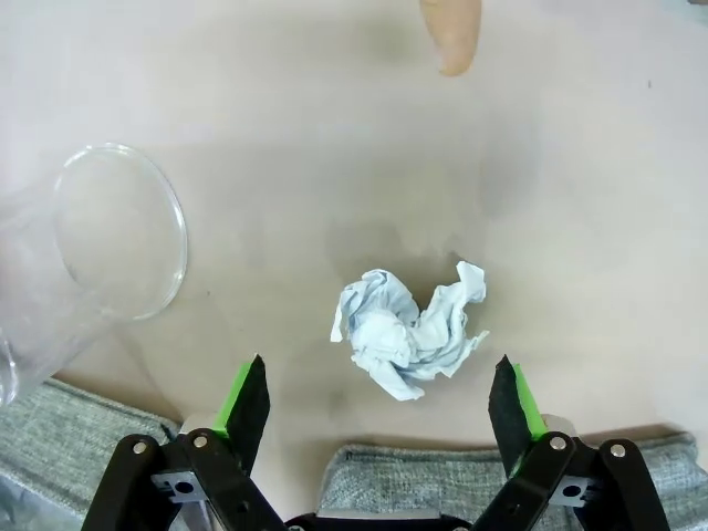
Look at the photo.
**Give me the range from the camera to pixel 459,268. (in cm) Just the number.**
16.5

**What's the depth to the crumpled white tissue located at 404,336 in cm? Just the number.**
15.1

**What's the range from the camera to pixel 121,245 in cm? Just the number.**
16.2

